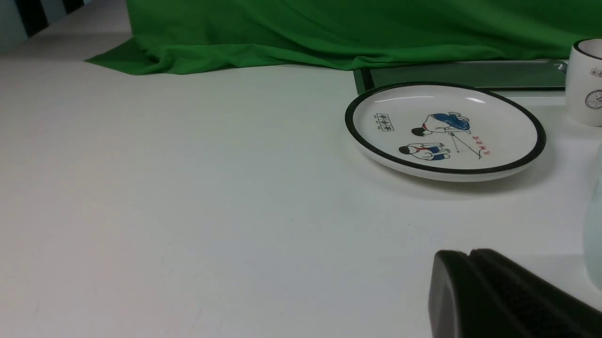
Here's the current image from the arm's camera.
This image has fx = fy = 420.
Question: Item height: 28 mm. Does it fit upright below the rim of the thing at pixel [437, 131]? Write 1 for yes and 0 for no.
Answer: 0

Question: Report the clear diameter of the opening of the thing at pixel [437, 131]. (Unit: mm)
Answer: 174

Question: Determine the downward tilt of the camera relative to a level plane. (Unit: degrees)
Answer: 34

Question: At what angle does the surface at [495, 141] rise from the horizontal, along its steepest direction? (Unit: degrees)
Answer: 8

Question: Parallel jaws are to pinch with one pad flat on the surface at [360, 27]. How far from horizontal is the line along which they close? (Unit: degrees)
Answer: 3

